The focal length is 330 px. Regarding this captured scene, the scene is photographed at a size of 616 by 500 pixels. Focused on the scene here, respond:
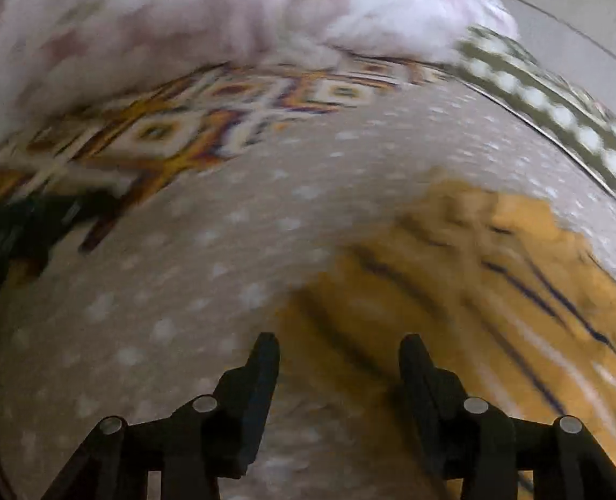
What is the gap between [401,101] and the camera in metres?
0.38

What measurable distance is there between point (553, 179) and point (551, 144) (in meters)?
0.12

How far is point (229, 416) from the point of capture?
0.07 m

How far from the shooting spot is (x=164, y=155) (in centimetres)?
25.9

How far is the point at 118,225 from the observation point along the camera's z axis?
0.20m

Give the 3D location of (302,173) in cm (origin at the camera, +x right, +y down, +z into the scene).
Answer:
(-0.5, -6.0, 25.4)

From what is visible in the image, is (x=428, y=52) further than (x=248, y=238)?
Yes

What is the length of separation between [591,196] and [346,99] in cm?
36.4

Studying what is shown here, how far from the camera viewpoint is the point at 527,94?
0.38 metres

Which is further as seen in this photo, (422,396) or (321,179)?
(321,179)

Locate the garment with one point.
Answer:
(532, 310)

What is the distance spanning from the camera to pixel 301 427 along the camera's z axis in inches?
5.56

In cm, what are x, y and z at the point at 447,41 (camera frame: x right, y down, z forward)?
(23.3, -36.8, 45.6)

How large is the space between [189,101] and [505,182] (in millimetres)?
353

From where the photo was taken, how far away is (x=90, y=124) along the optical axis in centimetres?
28.6

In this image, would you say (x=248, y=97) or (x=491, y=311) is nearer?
(x=491, y=311)

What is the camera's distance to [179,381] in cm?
14.5

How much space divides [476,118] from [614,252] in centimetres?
26.2
